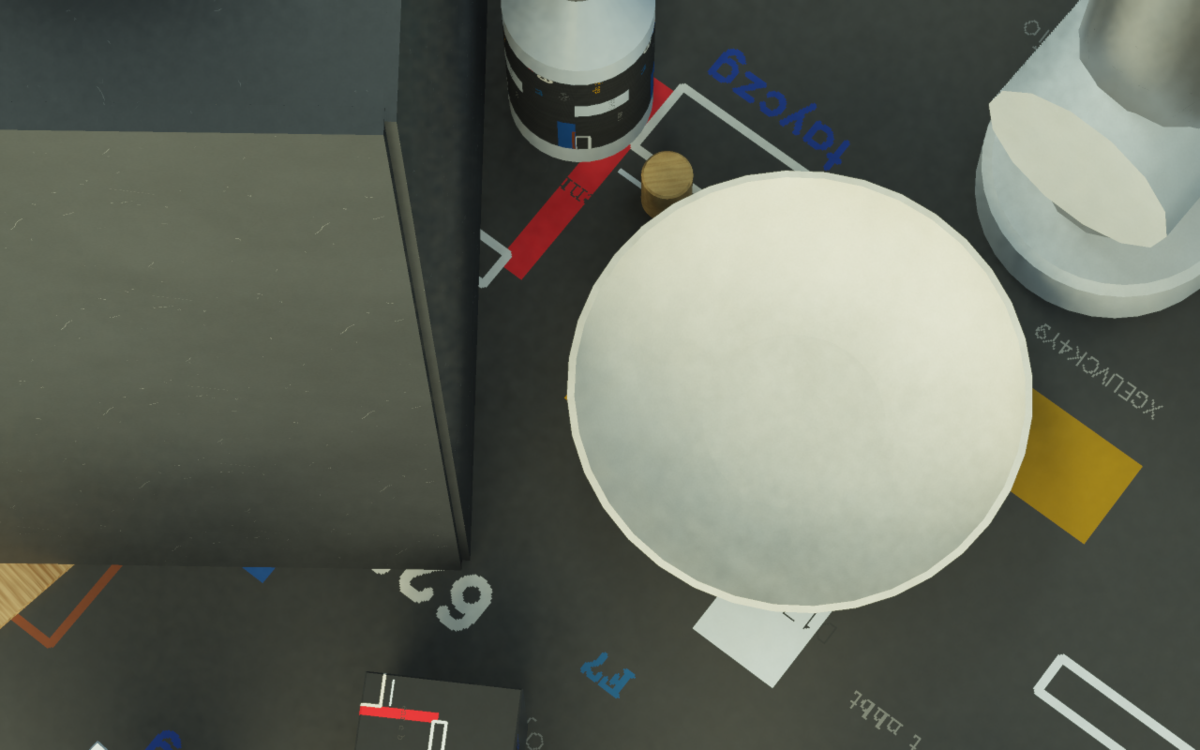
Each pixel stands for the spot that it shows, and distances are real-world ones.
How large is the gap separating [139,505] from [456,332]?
6.00 inches

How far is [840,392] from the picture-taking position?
1.40 metres

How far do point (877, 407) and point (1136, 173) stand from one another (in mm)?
183

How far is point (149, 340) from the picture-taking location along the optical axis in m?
1.10

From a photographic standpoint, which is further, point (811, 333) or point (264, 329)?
point (811, 333)

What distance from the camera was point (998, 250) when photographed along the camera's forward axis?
4.624ft

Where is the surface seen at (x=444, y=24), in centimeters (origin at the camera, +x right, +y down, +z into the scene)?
(-5.5, -12.3, 114.3)

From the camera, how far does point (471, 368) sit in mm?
1360

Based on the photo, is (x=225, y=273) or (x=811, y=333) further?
(x=811, y=333)

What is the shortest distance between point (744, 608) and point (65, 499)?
0.29 metres

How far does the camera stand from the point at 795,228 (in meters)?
1.40

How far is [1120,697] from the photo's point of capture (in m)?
1.36

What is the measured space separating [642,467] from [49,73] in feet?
1.63

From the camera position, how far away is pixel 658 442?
138.6 centimetres

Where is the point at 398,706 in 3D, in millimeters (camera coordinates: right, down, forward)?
(-80, 131, 1284)

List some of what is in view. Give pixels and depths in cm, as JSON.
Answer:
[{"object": "bowl", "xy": [800, 392], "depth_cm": 139.7}]

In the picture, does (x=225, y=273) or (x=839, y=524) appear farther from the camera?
(x=839, y=524)

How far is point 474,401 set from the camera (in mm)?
1395
